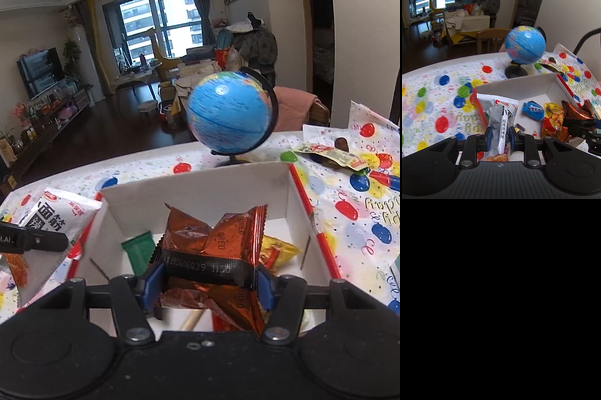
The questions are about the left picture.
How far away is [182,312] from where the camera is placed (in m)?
0.283

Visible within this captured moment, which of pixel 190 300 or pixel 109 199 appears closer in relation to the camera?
pixel 190 300

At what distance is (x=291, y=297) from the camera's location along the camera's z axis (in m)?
0.074

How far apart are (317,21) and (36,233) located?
17.504 ft

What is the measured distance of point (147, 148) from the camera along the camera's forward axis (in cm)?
220.4

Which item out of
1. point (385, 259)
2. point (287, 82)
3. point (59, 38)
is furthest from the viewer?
point (59, 38)

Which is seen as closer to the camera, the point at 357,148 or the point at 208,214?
the point at 208,214

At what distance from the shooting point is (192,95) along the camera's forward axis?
1.153 feet

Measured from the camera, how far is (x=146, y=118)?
2.848 m

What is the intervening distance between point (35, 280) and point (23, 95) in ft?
12.499

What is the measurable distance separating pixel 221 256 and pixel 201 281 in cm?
1.7

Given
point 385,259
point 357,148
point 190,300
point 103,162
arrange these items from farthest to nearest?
point 103,162 → point 357,148 → point 385,259 → point 190,300

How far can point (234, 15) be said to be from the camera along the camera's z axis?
8.916 feet

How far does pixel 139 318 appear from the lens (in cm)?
6.3

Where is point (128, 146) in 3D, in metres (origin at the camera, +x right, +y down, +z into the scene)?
(-0.749, -0.557, 2.344)

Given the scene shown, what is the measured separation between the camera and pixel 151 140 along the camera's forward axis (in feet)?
7.674

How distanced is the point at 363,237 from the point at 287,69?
192.2 centimetres

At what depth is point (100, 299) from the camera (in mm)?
84

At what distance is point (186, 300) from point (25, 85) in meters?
4.008

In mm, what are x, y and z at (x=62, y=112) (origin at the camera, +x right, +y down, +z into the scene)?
(-2204, -1423, 3155)

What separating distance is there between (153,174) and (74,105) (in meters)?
3.930

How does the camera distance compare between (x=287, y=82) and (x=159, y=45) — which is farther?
(x=159, y=45)

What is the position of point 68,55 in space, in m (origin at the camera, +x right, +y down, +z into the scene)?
(-2.467, -2.732, 3.305)
